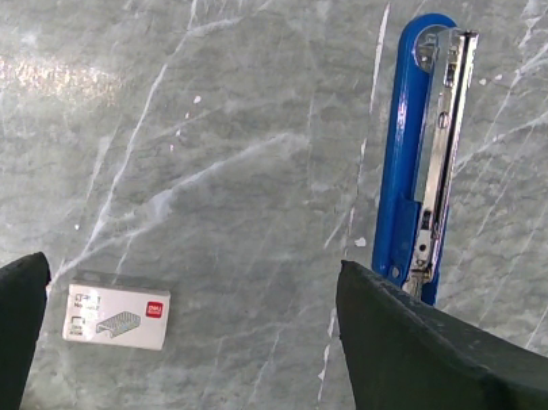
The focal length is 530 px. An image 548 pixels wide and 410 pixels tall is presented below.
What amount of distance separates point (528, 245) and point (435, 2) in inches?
6.45

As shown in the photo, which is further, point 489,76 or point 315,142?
point 489,76

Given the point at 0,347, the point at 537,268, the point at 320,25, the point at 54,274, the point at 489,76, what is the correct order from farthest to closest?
1. the point at 537,268
2. the point at 489,76
3. the point at 320,25
4. the point at 54,274
5. the point at 0,347

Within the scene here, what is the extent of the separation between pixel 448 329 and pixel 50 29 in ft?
0.810

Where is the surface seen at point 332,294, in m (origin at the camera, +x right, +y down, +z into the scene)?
(0.034, 0.054, 0.324)

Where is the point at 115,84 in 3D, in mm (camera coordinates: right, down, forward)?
(-84, -64, 275)

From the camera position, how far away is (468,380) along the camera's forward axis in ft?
0.253

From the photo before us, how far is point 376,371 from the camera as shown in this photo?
11.6 cm

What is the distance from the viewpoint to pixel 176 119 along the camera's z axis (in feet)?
0.938

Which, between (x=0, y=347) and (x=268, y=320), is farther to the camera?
(x=268, y=320)

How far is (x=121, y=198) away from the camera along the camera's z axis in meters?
0.283

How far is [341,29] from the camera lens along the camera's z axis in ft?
1.003

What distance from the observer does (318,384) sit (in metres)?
0.329

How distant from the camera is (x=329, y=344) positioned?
1.074ft

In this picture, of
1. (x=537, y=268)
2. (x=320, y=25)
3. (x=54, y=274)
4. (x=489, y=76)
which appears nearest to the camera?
(x=54, y=274)

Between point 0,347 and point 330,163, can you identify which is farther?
point 330,163

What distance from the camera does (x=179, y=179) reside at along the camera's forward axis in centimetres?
29.0

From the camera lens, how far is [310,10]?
0.982 ft

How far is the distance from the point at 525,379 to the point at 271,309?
0.245m

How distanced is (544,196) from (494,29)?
0.361 feet

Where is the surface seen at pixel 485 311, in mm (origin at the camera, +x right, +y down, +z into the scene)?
(134, 68, 354)

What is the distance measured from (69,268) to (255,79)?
0.146 m

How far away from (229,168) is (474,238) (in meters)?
0.162
